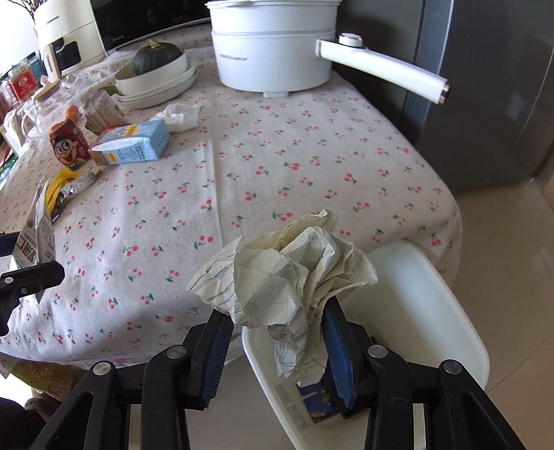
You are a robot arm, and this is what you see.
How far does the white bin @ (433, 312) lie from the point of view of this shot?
roughly 263 millimetres
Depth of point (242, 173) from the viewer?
roughly 278 millimetres
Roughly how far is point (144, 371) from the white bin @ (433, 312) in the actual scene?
roughly 313 millimetres
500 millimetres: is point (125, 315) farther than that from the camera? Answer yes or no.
no
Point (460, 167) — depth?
roughly 503 millimetres
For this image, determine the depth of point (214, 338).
roughly 84 millimetres
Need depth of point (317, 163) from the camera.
roughly 282 millimetres
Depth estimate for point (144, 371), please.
roughly 63 millimetres
